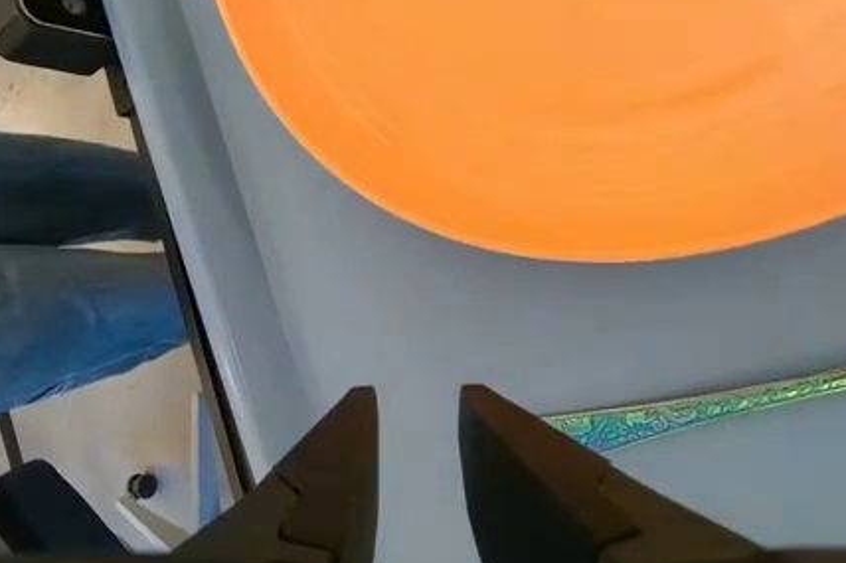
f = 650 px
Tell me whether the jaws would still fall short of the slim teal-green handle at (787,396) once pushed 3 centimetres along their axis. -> yes
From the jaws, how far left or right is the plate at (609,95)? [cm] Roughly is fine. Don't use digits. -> right six centimetres
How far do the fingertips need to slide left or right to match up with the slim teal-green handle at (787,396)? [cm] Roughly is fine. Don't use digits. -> right ten centimetres
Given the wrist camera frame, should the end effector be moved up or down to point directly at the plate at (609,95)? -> up
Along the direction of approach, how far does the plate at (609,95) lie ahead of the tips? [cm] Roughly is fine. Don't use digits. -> nine centimetres
